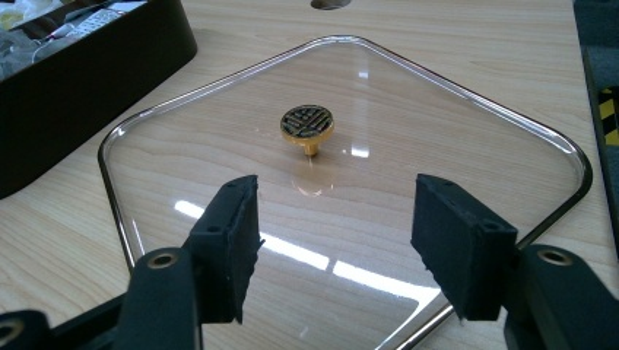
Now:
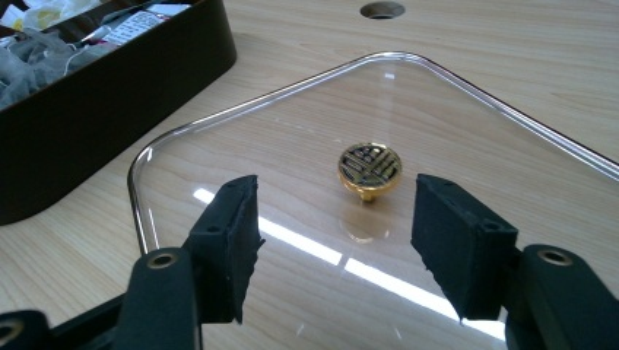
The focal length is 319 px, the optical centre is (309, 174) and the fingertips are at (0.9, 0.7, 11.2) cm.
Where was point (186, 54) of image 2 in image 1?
[147, 45]
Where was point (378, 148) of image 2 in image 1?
[315, 108]
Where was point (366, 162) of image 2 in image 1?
[303, 119]
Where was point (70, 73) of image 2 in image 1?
[37, 62]
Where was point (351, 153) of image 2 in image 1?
[291, 114]
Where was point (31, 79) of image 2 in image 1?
out of view
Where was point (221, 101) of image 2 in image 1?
[183, 87]
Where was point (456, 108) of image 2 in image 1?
[390, 78]
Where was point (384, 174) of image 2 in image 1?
[318, 127]
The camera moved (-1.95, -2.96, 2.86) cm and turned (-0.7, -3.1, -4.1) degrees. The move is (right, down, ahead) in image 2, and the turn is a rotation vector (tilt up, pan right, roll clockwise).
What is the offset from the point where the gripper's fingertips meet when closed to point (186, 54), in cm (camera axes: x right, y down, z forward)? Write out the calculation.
In image 1: (147, 45)
Lens distortion: small
Corrected for the turn = (147, 45) rotated by (0.7, 3.1, 4.1) degrees = (177, 33)
Disparity in y = 33 − 54 = -21 px
Pixels from centre = 33 − 174 = -141 px
Depth = (focal length × move down − pixels from centre × move ahead) ÷ disparity = (319 × (-2.96) − (-141) × 2.86) ÷ (-21) = (-944.24 − (-403.26)) ÷ (-21) = -540.98 ÷ (-21) = 25.8 cm
Right of the camera = (x − centre x) × depth ÷ focal length = (186 − 309) × 25.8 ÷ 319 = -9.9 cm
Down from the camera = (y − centre y) × depth ÷ focal length = (54 − 174) × 25.8 ÷ 319 = -9.7 cm
From the fingertips = (right, down, depth) − fingertips = (-9.9, -9.7, 25.8) − (0.9, 0.7, 11.2) = (-10.8, -10.4, 14.6) cm
Between the fingers? no
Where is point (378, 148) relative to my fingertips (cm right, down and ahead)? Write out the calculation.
In image 1: (315, 108)
Lens distortion: small
Corrected for the turn = (315, 108) rotated by (0.7, 3.1, 4.1) degrees = (337, 105)
Disparity in y = 105 − 148 = -43 px
Pixels from centre = 105 − 174 = -69 px
Depth = (focal length × move down − pixels from centre × move ahead) ÷ disparity = (319 × (-2.96) − (-69) × 2.86) ÷ (-43) = (-944.24 − (-197.34)) ÷ (-43) = -746.9 ÷ (-43) = 17.4 cm
Right of the camera = (x − centre x) × depth ÷ focal length = (378 − 309) × 17.4 ÷ 319 = 3.8 cm
Down from the camera = (y − centre y) × depth ÷ focal length = (148 − 174) × 17.4 ÷ 319 = -1.4 cm
From the fingertips = (right, down, depth) − fingertips = (3.8, -1.4, 17.4) − (0.9, 0.7, 11.2) = (2.9, -2.1, 6.2) cm
Between the fingers? no
